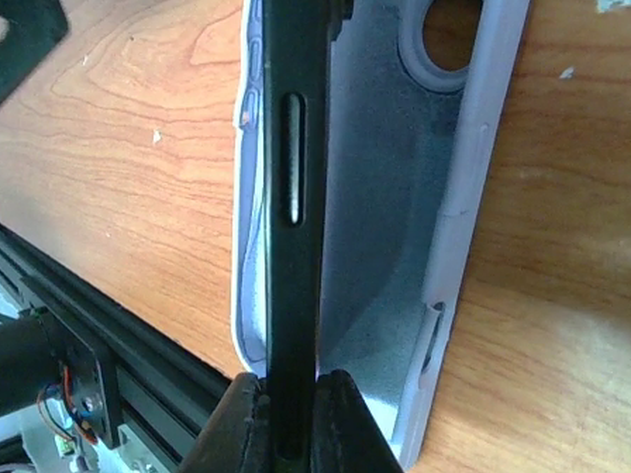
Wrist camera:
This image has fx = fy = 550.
**How far into the scene is the phone at (293,140), counting from the camera?
(A) 224 mm (B) 123 mm (C) 67 mm**
C

**is the point at (593,204) closer than 70 mm to the camera
(A) No (B) Yes**
A

**What's the distance from my viewpoint to the point at (240,41)?
(A) 242 mm (B) 168 mm**
B

